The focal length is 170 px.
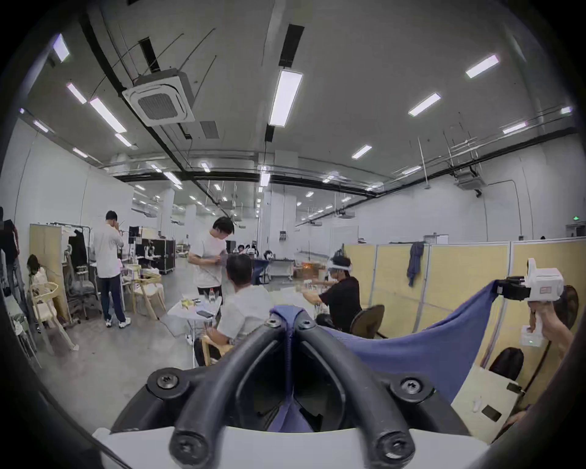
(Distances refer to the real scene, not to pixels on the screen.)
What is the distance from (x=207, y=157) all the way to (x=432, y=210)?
950.2 cm

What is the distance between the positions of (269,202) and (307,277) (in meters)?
3.294

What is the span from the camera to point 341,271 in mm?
1745

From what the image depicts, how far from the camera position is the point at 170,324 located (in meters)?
2.032

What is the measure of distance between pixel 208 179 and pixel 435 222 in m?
9.210

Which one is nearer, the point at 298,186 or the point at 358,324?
the point at 358,324

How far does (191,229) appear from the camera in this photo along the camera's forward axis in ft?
22.956

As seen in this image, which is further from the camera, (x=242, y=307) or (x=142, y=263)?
(x=142, y=263)

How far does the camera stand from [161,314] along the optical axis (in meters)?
2.276

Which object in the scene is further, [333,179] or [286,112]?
[333,179]

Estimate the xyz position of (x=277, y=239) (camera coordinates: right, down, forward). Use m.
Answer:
(-0.587, 0.144, 6.573)

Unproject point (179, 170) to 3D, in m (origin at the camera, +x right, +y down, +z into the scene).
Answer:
(-4.258, -2.433, 5.317)

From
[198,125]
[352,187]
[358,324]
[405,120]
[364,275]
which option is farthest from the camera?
[352,187]

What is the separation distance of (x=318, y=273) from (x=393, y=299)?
190.35 inches

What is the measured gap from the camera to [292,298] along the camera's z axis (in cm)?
265.1

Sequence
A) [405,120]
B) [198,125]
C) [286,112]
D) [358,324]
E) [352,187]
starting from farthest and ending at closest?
[352,187] → [198,125] → [405,120] → [286,112] → [358,324]

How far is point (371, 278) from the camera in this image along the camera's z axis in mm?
2573

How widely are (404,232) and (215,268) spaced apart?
8.085 m

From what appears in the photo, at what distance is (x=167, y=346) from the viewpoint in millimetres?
1503

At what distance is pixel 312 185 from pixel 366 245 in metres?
4.184

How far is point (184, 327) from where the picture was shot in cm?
209.5

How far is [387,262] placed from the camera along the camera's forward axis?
2.278 m

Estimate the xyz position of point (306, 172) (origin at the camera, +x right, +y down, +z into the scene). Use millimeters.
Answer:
(570, -2652, 6976)
